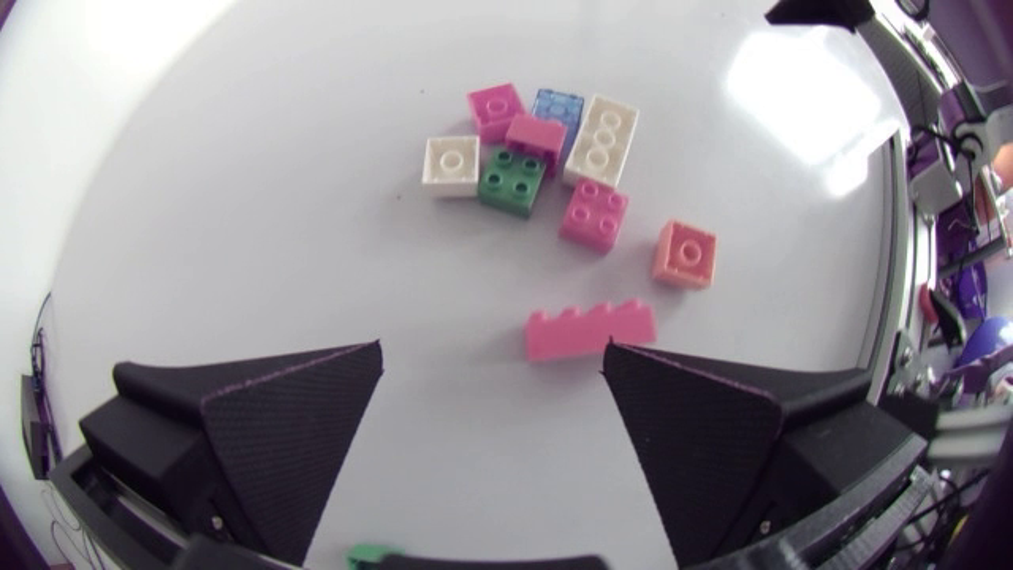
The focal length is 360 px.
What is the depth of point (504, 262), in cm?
20.5
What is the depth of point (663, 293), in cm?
19.2
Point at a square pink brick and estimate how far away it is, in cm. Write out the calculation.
Position in the image: (592, 220)
Edge pixels: (568, 205), (621, 226)
Size in the image = √((621 - 568)² + (226 - 205)²) = 57 px
Real size ≈ 3.1 cm
Depth = focal length · real size / size in the image = 360 · 3.1 / 57 = 19.6 cm
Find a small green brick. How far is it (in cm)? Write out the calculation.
Position in the image: (512, 176)
Edge pixels: (483, 172), (537, 190)
Size in the image = √((537 - 483)² + (190 - 172)²) = 57 px
Real size ≈ 3.2 cm
Depth = focal length · real size / size in the image = 360 · 3.2 / 57 = 20.2 cm
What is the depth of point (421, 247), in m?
0.21
